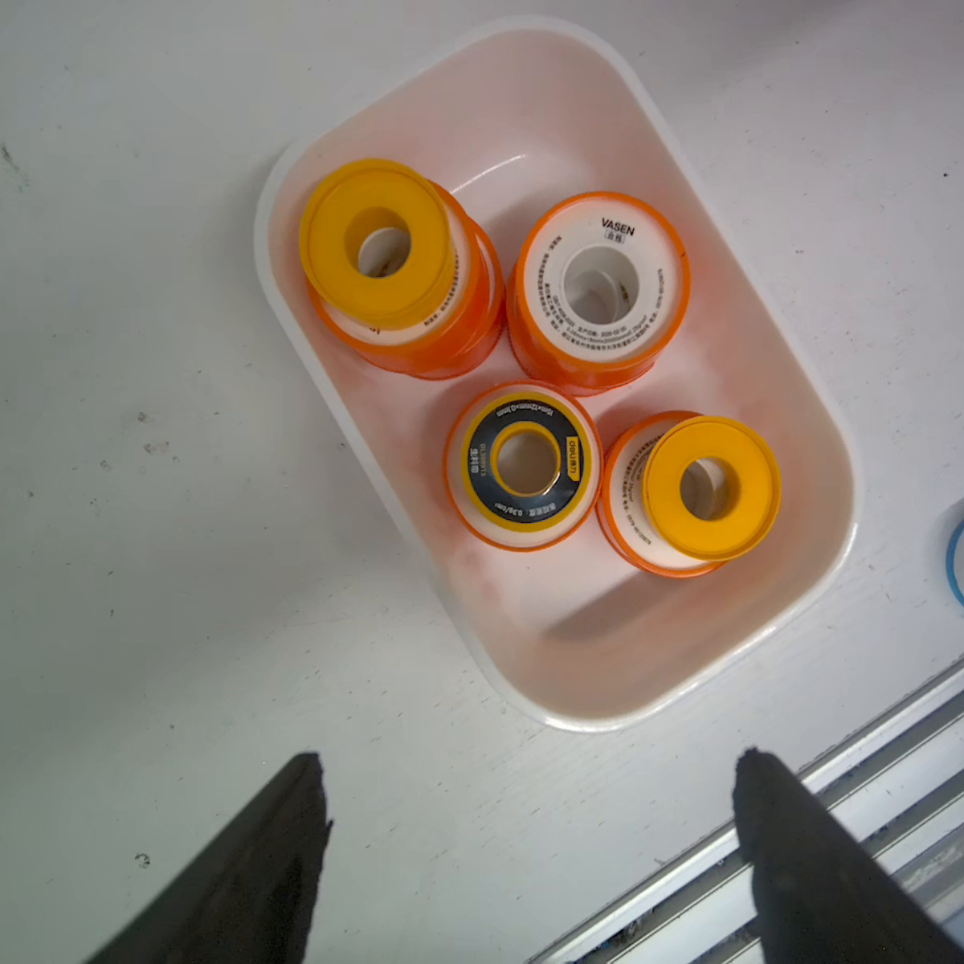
Q: The gripper is over the yellow spool near (373, 209) and must go to the orange spool near (602, 269). Which way across the image should it move, left or right?
A: right
Q: Panning a tight window horizontally from the yellow spool near (373, 209) toward the orange spool near (602, 269): is that a pan to the right or left?
A: right
